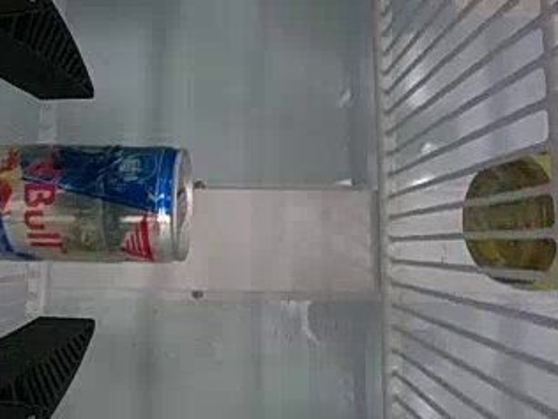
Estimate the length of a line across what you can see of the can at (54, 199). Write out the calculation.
Physical size ≈ 4.7 cm
Edges: (53, 258), (55, 145)
Size in pixels = √((55 - 53)² + (258 - 145)²) = 113 px
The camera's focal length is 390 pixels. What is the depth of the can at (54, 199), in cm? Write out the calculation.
Depth = focal length × physical size / size in pixels = 390 × 4.7 / 113 = 16.2 cm
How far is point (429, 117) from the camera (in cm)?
30.4
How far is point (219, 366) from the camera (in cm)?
31.4
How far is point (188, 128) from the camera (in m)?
0.330
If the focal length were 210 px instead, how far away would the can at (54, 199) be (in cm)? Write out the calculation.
Depth = focal length × physical size / size in pixels = 210 × 4.7 / 113 = 8.7 cm
